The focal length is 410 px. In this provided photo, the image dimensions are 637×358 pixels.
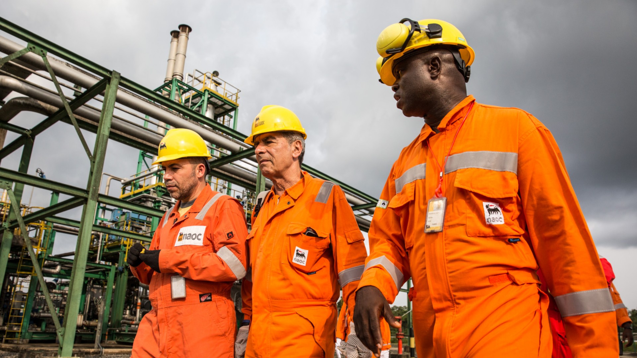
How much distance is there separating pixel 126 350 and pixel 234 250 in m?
9.61

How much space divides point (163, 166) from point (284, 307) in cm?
178

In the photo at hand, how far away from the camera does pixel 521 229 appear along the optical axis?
54.9 inches

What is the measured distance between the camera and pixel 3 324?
13.7 metres

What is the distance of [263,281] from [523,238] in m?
1.39

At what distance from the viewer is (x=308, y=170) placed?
26.7 ft

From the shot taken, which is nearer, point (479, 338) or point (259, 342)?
point (479, 338)

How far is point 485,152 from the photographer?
4.96 feet

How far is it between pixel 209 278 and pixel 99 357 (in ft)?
28.3

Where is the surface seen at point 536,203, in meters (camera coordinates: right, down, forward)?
(0.73, 0.08, 1.39)

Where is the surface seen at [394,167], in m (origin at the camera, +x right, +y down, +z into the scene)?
(0.37, -0.05, 2.01)

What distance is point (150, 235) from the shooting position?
483 inches

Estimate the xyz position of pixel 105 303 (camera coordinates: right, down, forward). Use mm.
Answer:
(-7023, 4100, 13648)

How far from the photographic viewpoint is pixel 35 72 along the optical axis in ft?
20.8

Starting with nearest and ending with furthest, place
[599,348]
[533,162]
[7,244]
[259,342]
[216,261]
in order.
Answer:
[599,348], [533,162], [259,342], [216,261], [7,244]

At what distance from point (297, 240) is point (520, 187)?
1273 mm

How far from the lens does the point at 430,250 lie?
58.2 inches

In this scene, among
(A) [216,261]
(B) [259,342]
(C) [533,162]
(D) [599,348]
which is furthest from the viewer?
(A) [216,261]

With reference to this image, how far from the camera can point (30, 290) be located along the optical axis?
1252 cm

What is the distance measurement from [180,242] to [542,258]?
2222 millimetres

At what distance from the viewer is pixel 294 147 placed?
9.65ft

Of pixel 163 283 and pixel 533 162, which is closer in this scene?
pixel 533 162

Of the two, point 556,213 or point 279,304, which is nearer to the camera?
point 556,213
